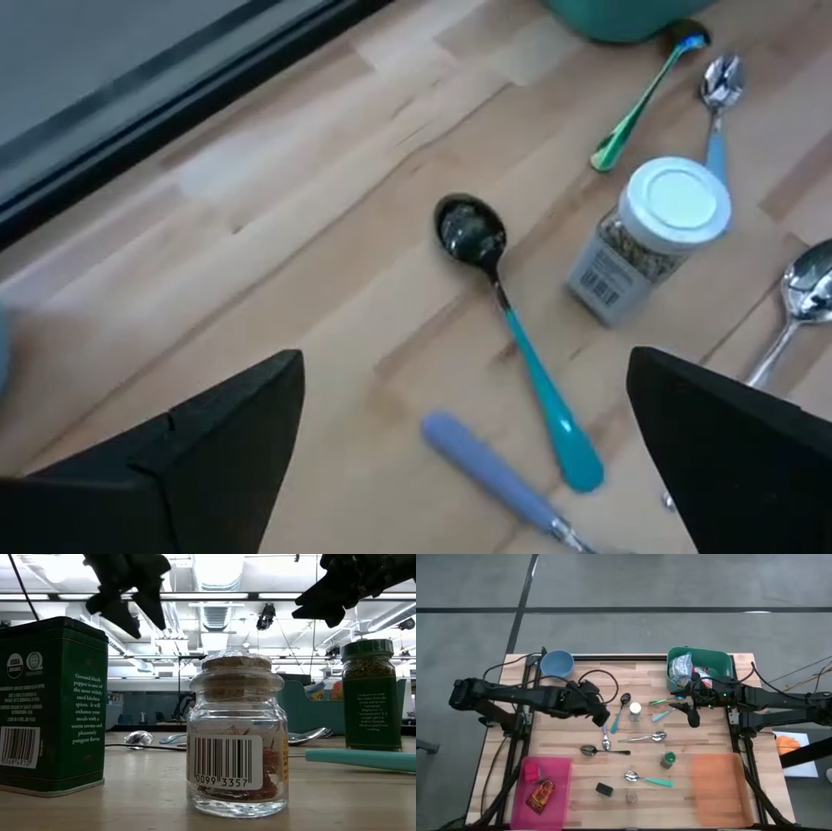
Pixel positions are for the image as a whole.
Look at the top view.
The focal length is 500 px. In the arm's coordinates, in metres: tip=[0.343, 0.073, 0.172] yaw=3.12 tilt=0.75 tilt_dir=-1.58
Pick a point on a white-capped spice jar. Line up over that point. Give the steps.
White-capped spice jar: at (649, 241)
Spot straight below the gripper: (446, 442)
Gap right in the picture ≈ 0.088 m
Gap up in the picture ≈ 0.077 m
Picture right, in the arm's axes = (cos(yaw), sin(yaw)) = (cos(3.12), sin(3.12)) = (-1.000, 0.022)
Picture up, in the arm's axes = (-sin(yaw), cos(yaw)) = (-0.022, -1.000)
Move = gap right * picture right + gap up * picture up = 0.088 * (-1.000, 0.022) + 0.077 * (-0.022, -1.000) = (-0.090, -0.075) m
Goal = tip + move = (0.343, 0.073) + (-0.090, -0.075) = (0.253, -0.002) m
Distance to move = sqrt((-0.090)^2 + (-0.075)^2) = 0.117 m
Lined up before the move (within 0.02 m)? 0.117 >= 0.02, so no
